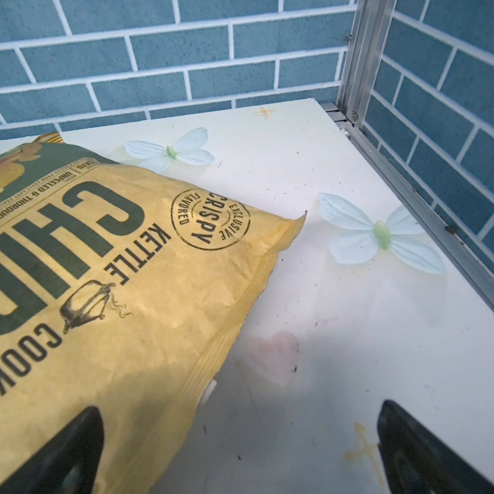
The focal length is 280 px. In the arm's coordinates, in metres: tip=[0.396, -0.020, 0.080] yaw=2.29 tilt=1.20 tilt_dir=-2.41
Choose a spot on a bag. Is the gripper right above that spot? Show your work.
Bag: pixel (57, 289)
Spot straight below the gripper: (239, 456)
Offset right in the image ≈ -0.079 m
Offset up in the image ≈ 0.051 m
Image right, in the arm's axes = (cos(yaw), sin(yaw)) = (cos(2.29), sin(2.29)) = (-0.659, 0.752)
Image up, in the arm's axes = (-sin(yaw), cos(yaw)) = (-0.752, -0.659)
Move = offset right * image right + offset up * image up = -0.079 * (-0.659, 0.752) + 0.051 * (-0.752, -0.659) = (0.014, -0.093) m
New position = tip + move = (0.396, -0.020) + (0.014, -0.093) = (0.410, -0.113) m
Distance to move = sqrt(0.014^2 + (-0.093)^2) = 0.094 m
Lined up (within 0.02 m)? 0.094 >= 0.02, so no
